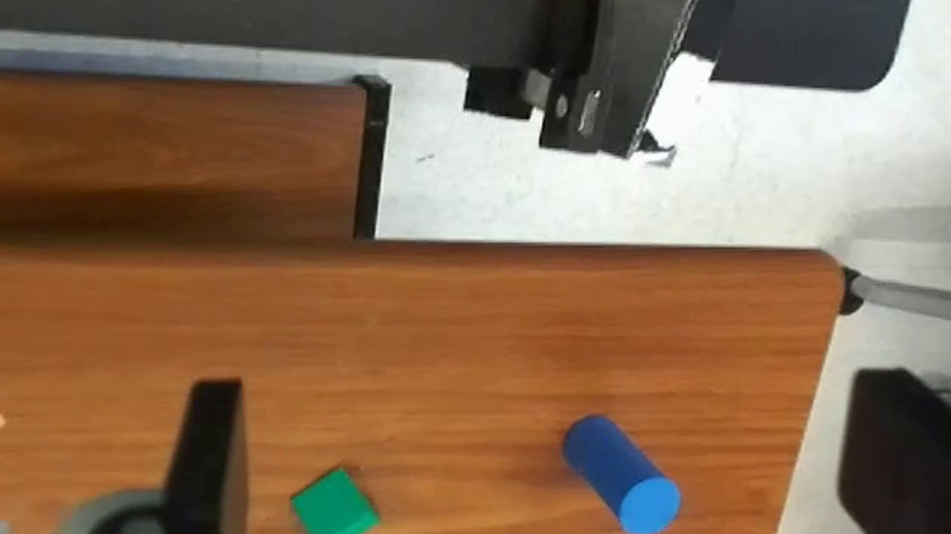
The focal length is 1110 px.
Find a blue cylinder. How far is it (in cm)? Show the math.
Position in the image: (607, 459)
Opposite edges: (570, 428), (666, 524)
Size in the image = √((666 − 570)² + (524 − 428)²) = 136 px
True size ≈ 6.7 cm
Depth = focal length × true size / size in the image = 1110 × 6.7 / 136 = 54.7 cm
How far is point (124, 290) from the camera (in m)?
0.47
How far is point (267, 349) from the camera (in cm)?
49.3
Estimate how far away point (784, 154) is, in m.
1.37
